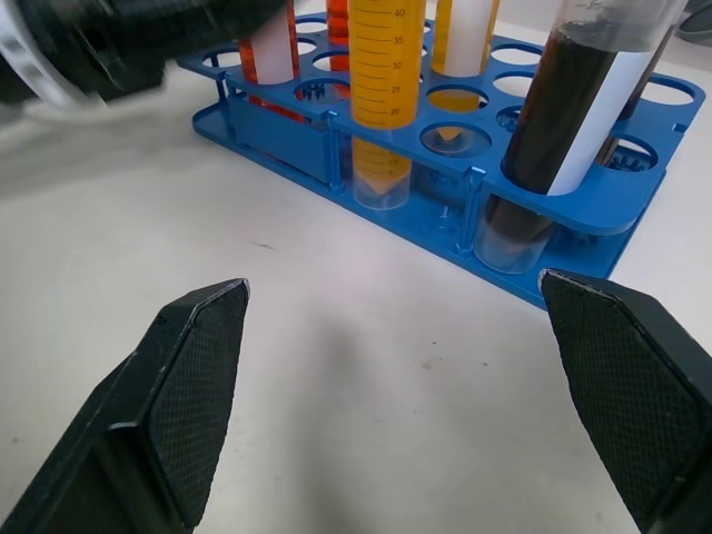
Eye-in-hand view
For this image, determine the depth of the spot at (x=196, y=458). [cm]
6.9 centimeters
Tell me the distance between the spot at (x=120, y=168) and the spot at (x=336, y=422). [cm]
18.5 centimeters
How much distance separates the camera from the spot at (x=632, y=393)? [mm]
69 millimeters
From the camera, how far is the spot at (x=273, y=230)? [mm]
200 millimeters
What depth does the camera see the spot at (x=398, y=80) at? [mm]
166 millimeters
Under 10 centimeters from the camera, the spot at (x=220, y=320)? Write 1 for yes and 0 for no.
1
